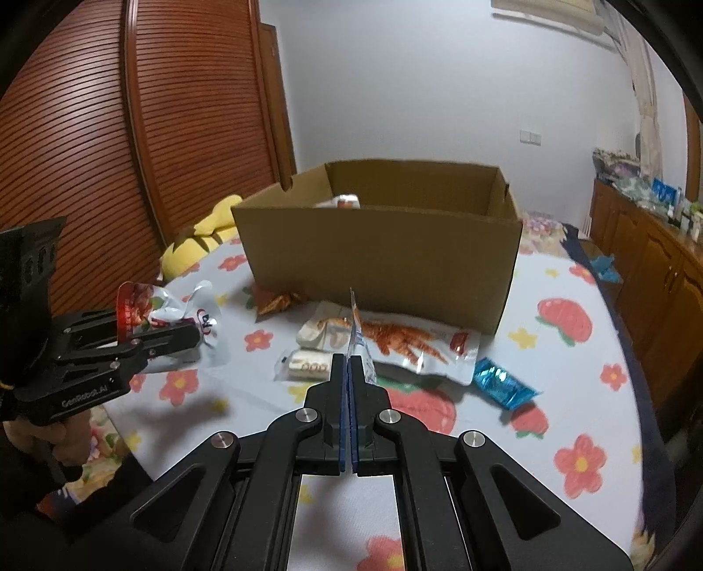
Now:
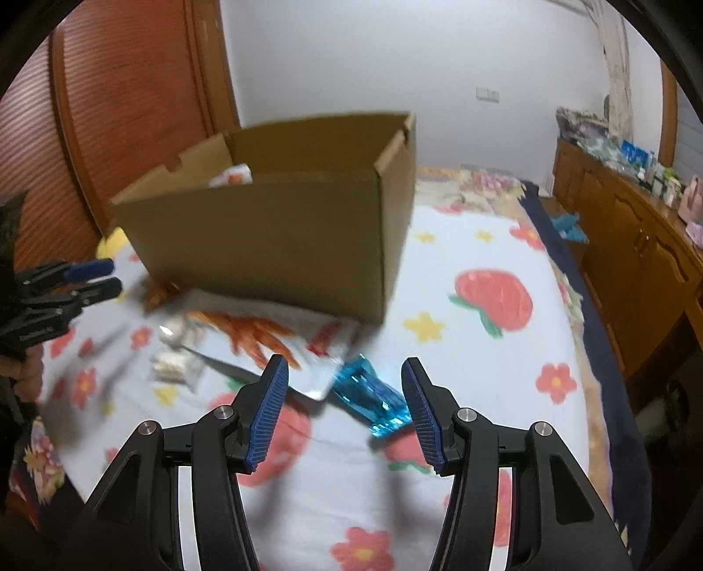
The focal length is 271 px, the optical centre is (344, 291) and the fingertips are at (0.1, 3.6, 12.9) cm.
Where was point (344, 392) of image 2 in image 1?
[480, 381]
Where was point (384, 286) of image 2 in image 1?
[503, 308]
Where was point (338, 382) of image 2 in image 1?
[475, 374]
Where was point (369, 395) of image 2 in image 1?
[501, 383]
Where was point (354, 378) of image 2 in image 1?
[489, 371]
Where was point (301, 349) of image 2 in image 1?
[445, 350]
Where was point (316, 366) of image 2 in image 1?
[459, 363]
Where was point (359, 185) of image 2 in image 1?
[498, 227]
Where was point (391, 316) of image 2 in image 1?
[499, 330]
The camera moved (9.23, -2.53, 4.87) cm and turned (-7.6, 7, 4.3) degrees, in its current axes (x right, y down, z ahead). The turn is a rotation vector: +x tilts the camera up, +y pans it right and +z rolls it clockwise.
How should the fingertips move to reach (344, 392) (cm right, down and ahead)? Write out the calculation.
In image 1: (480, 381)
Lens distortion: too large to triangulate
Depth ≈ 16.2 cm
Right of the camera ≈ 0.0 cm
Down from the camera ≈ 6.4 cm
Offset = (right, down, depth) - fingertips = (0.0, 6.4, 16.2) - (0.1, 3.6, 12.9) = (-0.1, 2.8, 3.3) cm
Between the fingers? no
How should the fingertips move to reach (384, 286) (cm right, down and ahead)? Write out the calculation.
In image 1: (503, 308)
Lens distortion: too large to triangulate
Depth ≈ 18.3 cm
Right of the camera = (x - centre x) * depth / focal length = (384 - 344) * 18.3 / 271 = 2.7 cm
Down from the camera = (y - centre y) * depth / focal length = (286 - 291) * 18.3 / 271 = -0.3 cm
Offset = (right, down, depth) - fingertips = (2.7, -0.3, 18.3) - (0.1, 3.6, 12.9) = (2.6, -3.9, 5.4) cm
Between the fingers? no
